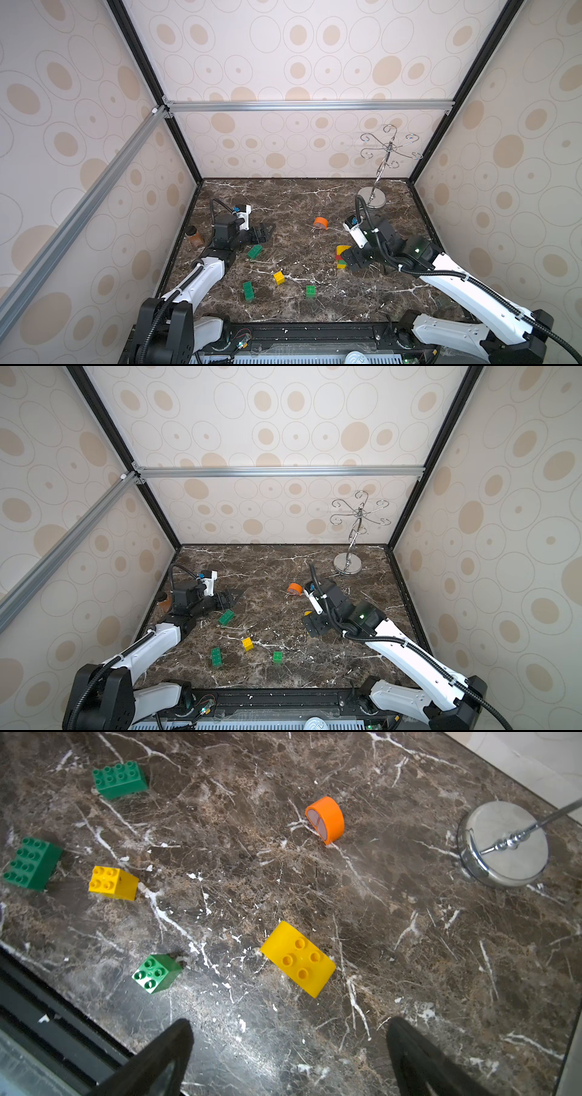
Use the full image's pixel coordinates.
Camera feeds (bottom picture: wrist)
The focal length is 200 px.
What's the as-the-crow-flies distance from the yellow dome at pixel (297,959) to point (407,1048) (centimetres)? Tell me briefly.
Roughly 9.6 centimeters in a straight line.
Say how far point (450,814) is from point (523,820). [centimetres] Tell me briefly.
It comes to 11.4 centimeters.
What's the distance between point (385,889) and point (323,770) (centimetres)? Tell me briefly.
About 22.0 centimeters, straight-line.
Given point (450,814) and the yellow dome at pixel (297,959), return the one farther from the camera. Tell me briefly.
My answer is point (450,814).
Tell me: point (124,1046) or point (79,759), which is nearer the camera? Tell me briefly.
It looks like point (124,1046) is nearer.
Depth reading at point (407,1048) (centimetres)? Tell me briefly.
8.0 centimeters or so.
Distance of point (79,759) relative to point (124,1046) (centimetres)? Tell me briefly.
Approximately 41.2 centimeters.
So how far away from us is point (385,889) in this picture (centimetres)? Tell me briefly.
Somewhere near 32.8 centimeters.
